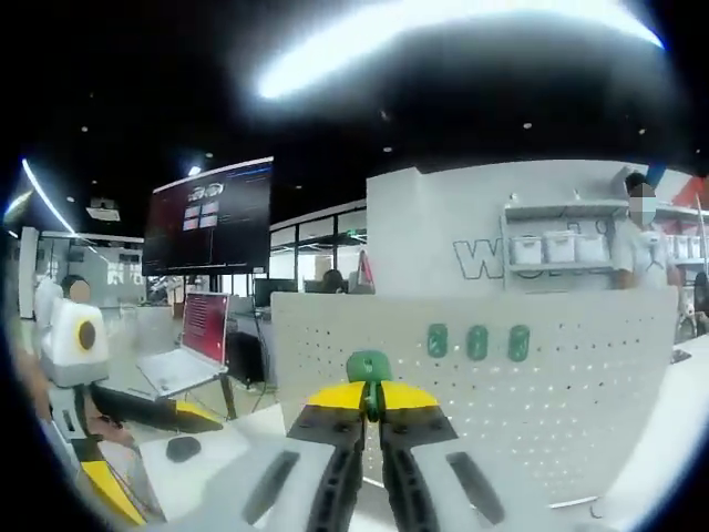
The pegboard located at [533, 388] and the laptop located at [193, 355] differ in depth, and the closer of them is the pegboard.
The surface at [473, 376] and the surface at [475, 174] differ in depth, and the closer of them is the surface at [473, 376].
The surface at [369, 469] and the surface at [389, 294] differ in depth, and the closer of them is the surface at [369, 469].
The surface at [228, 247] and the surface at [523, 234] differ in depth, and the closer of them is the surface at [228, 247].
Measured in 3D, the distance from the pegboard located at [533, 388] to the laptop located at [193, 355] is 983 millimeters.
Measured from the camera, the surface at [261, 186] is 606 millimeters away.
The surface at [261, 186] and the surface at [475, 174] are 2729 millimeters apart.
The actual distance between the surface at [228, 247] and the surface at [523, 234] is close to 2635 millimeters.
